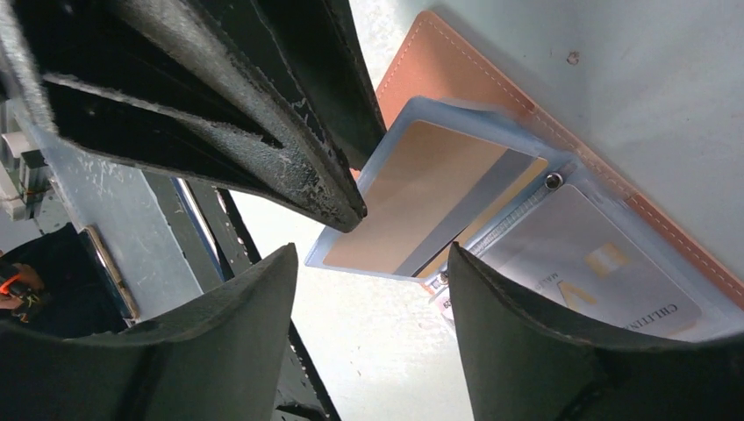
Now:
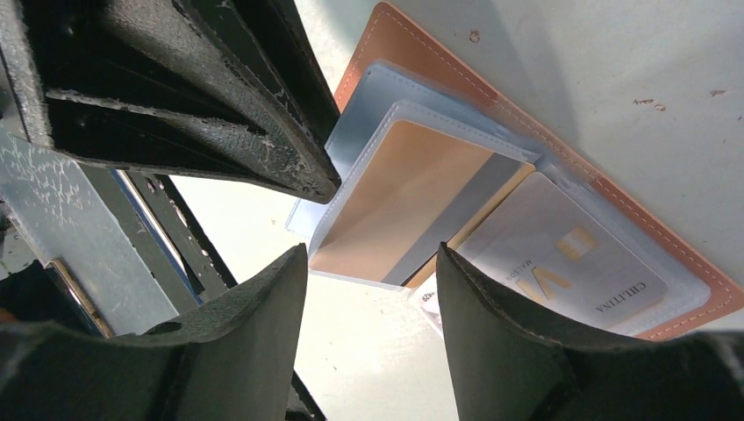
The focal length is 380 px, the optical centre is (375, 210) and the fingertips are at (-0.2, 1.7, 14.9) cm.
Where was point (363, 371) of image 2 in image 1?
[388, 377]
